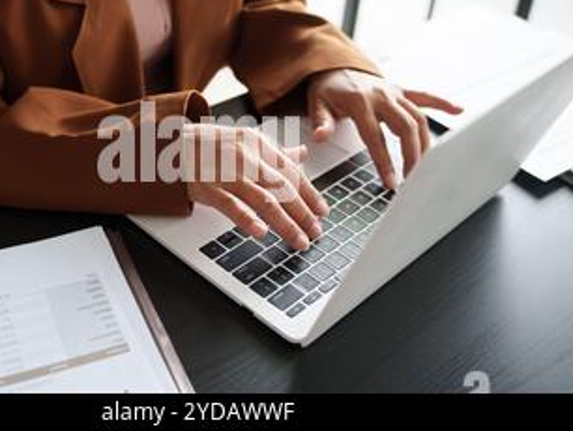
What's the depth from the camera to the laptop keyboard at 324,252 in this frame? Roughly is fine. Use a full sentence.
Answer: The range from the camera to the laptop keyboard at 324,252 is 1.3 meters.
